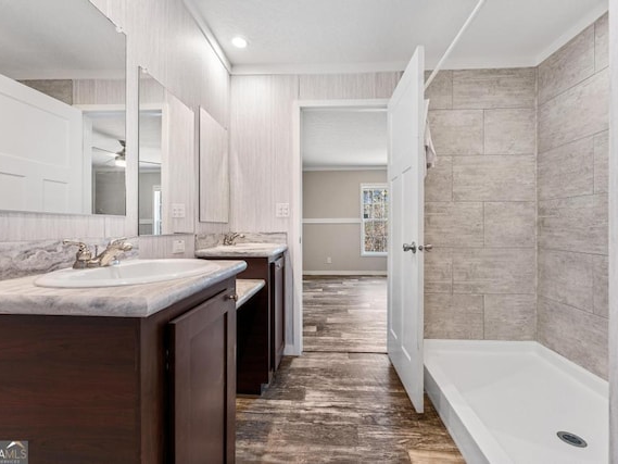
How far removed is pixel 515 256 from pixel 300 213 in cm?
175

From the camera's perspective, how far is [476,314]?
8.83 ft

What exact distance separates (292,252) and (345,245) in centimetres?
492

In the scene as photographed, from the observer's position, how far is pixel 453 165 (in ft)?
8.81

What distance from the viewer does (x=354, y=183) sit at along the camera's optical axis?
25.0 feet

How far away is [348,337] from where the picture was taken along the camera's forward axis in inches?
126

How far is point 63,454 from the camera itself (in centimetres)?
73

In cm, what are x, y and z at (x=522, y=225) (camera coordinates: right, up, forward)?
(168, 5, 265)

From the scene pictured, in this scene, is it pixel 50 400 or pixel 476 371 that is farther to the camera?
pixel 476 371

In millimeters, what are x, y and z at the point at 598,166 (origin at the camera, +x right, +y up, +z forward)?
(1766, 397, 2054)

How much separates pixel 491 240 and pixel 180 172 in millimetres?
2352

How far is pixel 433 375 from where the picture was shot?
2.07 meters

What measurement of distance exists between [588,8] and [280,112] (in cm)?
213

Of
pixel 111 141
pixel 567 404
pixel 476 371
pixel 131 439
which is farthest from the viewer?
pixel 476 371

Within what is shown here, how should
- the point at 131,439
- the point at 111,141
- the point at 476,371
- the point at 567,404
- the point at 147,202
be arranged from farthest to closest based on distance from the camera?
1. the point at 476,371
2. the point at 567,404
3. the point at 147,202
4. the point at 111,141
5. the point at 131,439

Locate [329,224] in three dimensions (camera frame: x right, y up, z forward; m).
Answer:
(0.47, 0.17, 7.65)

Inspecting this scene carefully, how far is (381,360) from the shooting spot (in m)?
2.68

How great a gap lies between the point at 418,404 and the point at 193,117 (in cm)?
219

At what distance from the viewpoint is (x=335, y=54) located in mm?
2631

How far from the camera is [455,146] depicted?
106 inches

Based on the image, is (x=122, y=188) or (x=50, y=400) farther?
(x=122, y=188)

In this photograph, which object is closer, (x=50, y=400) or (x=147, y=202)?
(x=50, y=400)

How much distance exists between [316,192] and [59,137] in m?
6.60
